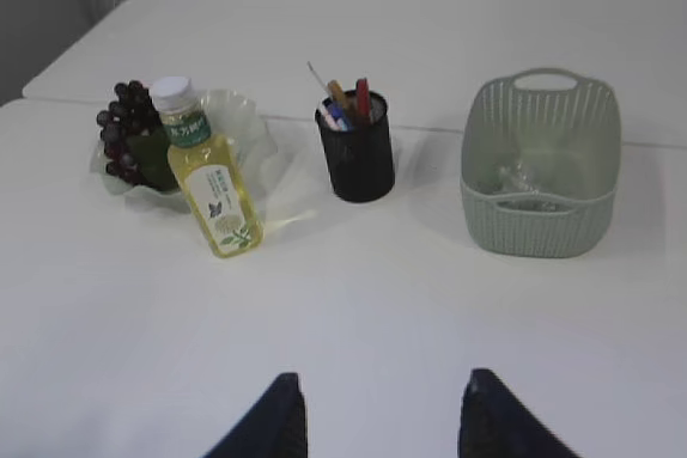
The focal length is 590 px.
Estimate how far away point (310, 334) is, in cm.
58.4
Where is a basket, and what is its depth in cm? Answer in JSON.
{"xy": [541, 148], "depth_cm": 72.0}
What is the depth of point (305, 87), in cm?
89.6
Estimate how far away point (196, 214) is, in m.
0.62
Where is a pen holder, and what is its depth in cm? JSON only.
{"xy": [357, 154], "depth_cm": 64.9}
